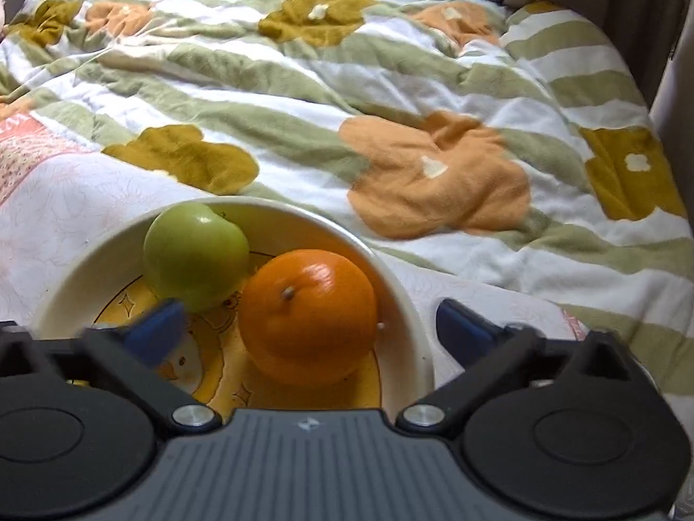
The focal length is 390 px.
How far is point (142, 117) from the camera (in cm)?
65.9
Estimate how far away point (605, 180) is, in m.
0.477
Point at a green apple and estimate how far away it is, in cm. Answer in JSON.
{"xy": [194, 252], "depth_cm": 17.6}
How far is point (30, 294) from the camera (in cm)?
21.6
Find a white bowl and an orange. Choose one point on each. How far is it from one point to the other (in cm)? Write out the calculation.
White bowl: at (276, 228), depth ≈ 20.8 cm
Orange: at (308, 309), depth ≈ 14.6 cm
Offset in the image plane ≈ 3.2 cm
Depth offset = 20.8 - 14.6 = 6.2 cm
Distance = √(offset in the image plane² + depth offset²) = √(3.2² + 6.2²) = 7.0 cm
